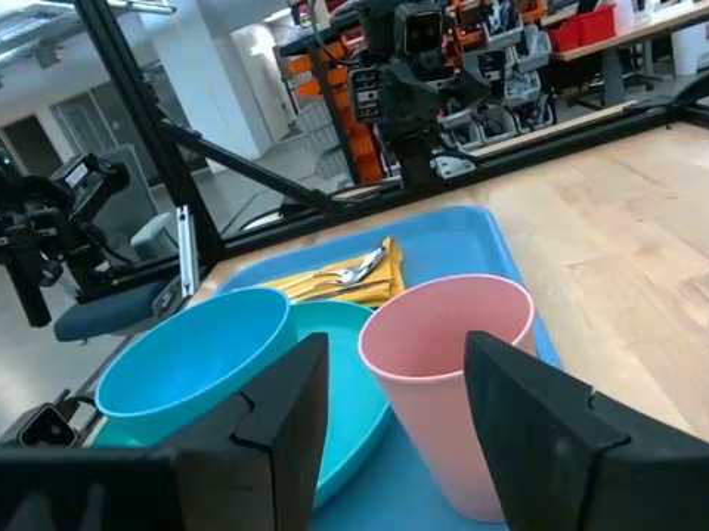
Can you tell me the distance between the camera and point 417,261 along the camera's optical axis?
53.1cm

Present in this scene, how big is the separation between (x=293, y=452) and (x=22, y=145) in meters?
5.983

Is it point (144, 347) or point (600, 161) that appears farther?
point (600, 161)

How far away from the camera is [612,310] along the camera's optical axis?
1.144 ft

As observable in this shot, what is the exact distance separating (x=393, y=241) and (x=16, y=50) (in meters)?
5.541

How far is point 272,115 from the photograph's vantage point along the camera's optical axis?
524.2cm

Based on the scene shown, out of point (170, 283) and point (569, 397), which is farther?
point (170, 283)

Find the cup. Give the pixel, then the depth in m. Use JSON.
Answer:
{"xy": [443, 362], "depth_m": 0.250}

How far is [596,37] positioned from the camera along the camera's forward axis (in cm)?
201.6

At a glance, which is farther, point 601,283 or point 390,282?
point 390,282

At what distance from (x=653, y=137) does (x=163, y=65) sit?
16.985 ft

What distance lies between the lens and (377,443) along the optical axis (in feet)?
0.961

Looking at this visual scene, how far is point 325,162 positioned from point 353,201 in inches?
83.90

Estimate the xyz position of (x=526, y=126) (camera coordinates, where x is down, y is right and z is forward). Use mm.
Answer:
(-634, 782, 2170)

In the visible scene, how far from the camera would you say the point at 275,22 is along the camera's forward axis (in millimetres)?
4980

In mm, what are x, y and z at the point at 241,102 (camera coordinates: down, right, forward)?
(-1736, -1202, 5051)

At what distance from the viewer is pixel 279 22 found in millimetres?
4994

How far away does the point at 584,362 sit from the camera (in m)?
0.312
